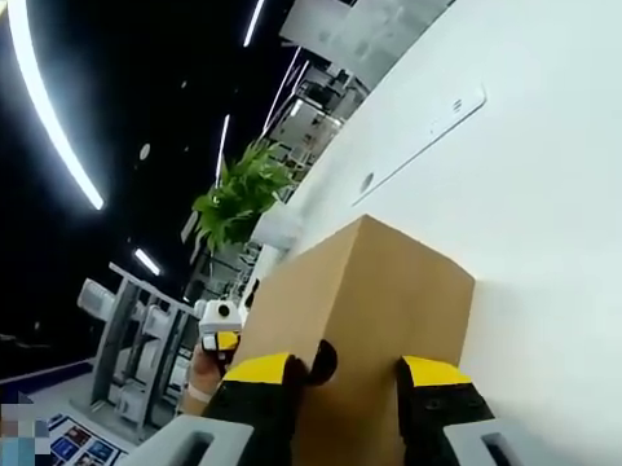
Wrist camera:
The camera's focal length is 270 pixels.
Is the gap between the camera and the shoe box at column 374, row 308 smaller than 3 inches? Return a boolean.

False

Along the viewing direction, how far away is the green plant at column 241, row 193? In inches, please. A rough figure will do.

30

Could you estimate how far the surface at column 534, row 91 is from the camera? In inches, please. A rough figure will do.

6

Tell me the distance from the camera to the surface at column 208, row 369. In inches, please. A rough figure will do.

17

